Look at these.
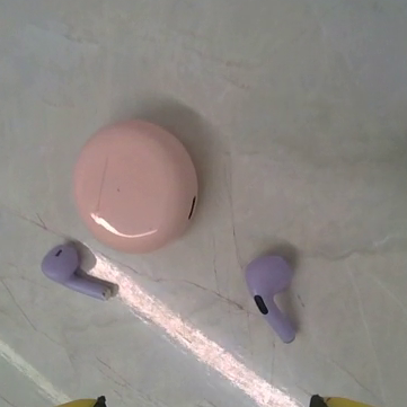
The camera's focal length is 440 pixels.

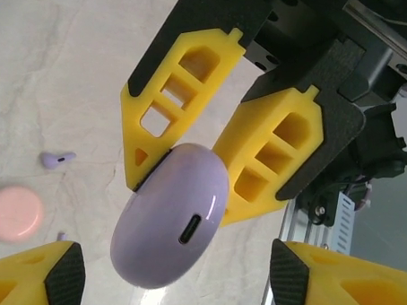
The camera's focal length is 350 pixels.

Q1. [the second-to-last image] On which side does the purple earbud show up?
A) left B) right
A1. B

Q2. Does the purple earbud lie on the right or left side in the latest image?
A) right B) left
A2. B

